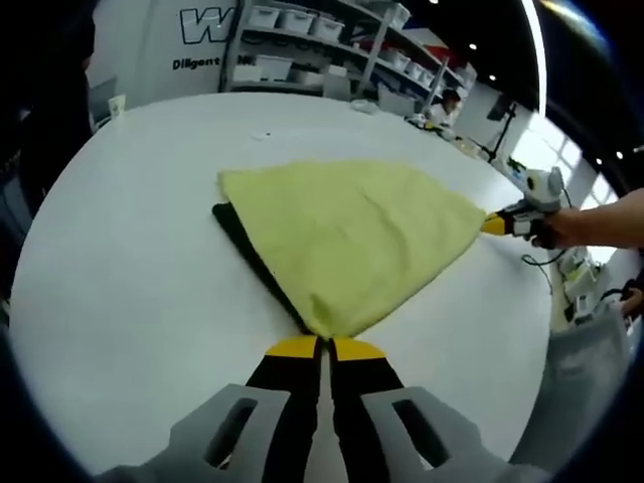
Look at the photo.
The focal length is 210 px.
The depth of the surface at (392, 154) is 45.1 cm.
The depth of the surface at (300, 331) is 12.9 cm.
The depth of the surface at (442, 183) is 41.7 cm.
The depth of the surface at (444, 265) is 20.9 cm.
